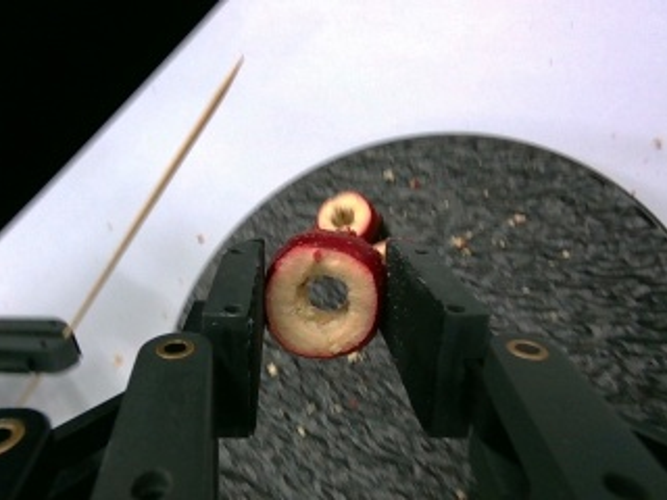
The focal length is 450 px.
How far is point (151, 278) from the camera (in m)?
0.303
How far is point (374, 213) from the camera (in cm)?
20.9
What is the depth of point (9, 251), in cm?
42.9
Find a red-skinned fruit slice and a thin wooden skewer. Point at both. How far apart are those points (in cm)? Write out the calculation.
Red-skinned fruit slice: pixel (317, 332), depth ~ 10.8 cm
Thin wooden skewer: pixel (192, 136), depth ~ 38.5 cm
Offset across the image ~ 14.7 cm
Depth offset = 38.5 - 10.8 = 27.7 cm
Straight-line distance = sqrt(offset across the image**2 + depth offset**2) = sqrt(14.7**2 + 27.7**2) = 31.4 cm
